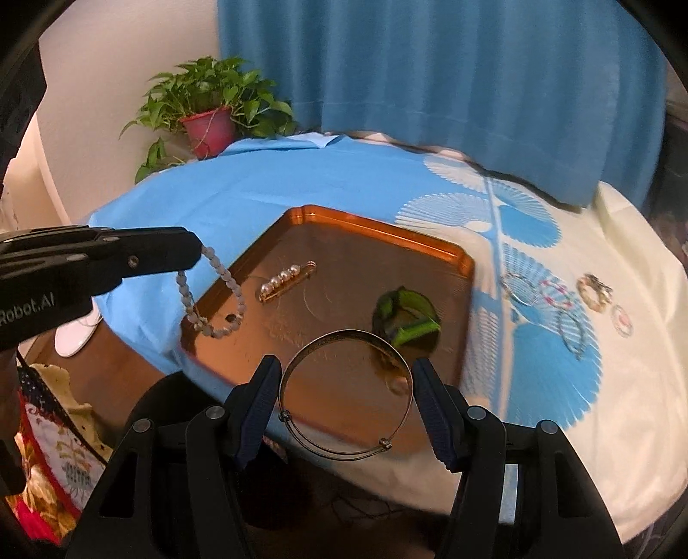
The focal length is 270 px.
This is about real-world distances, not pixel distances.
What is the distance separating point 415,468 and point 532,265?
313 millimetres

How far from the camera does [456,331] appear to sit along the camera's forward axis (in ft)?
0.773

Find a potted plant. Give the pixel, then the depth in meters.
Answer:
(211,112), 0.460 meters

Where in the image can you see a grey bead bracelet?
[214, 297]

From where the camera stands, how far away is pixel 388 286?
10.91 inches

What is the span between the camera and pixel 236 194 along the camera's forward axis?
16.66 inches

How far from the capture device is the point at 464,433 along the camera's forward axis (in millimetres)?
67

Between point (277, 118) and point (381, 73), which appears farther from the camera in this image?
point (277, 118)

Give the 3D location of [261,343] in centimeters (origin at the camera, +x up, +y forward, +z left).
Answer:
(-4.6, 22.7, 7.5)

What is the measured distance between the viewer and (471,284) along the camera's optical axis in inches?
10.51

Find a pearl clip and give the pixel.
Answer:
(286, 279)

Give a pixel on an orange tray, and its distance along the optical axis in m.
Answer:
(378,225), 0.334 m

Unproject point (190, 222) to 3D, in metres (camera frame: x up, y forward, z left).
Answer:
(0.112, 0.363, 0.249)

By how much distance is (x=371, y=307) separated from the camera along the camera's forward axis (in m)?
0.256

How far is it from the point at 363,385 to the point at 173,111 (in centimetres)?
72.3

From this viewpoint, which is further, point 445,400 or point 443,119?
point 443,119

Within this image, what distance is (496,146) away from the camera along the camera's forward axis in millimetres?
454

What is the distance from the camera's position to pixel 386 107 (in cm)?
55.8

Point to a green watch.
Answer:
(406, 317)

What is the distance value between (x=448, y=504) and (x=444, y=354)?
0.131 metres

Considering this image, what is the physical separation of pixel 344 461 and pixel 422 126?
0.669m

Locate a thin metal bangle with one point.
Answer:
(344, 392)

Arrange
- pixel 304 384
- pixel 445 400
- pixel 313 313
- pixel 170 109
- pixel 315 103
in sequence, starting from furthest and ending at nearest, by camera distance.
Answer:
pixel 315 103 > pixel 170 109 > pixel 313 313 > pixel 304 384 > pixel 445 400
